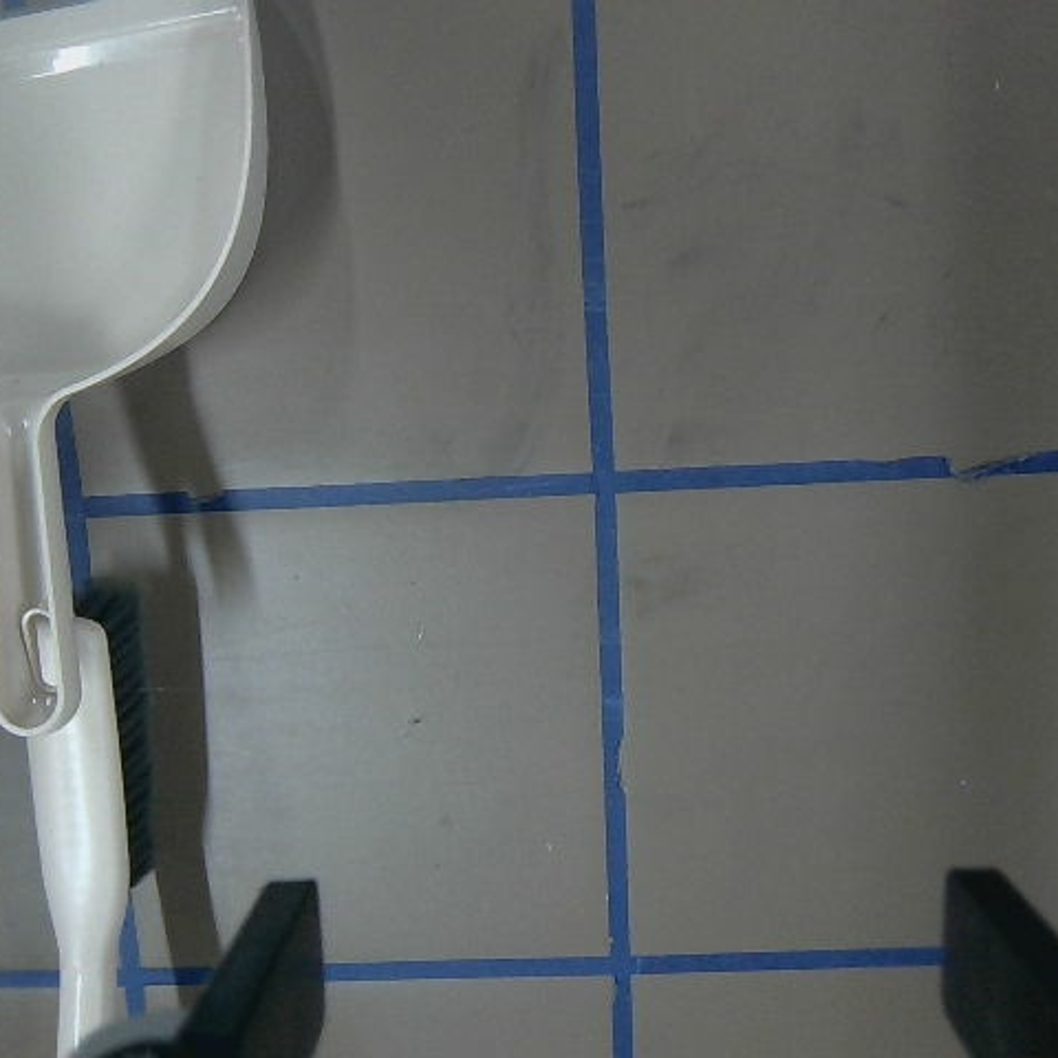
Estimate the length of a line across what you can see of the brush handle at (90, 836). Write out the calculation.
True size ≈ 3.6 cm
Endpoints: (39, 841), (124, 833)
Size in pixels = √((124 − 39)² + (841 − 833)²) = 85 px
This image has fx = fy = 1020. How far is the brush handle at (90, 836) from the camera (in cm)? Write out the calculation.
Depth = focal length × true size ÷ size in pixels = 1020 × 3.6 ÷ 85 = 43.2 cm
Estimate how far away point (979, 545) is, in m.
0.454
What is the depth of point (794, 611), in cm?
46.1
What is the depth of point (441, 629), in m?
0.468
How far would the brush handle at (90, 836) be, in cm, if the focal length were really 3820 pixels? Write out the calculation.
Depth = focal length × true size ÷ size in pixels = 3820 × 3.6 ÷ 85 = 161.8 cm
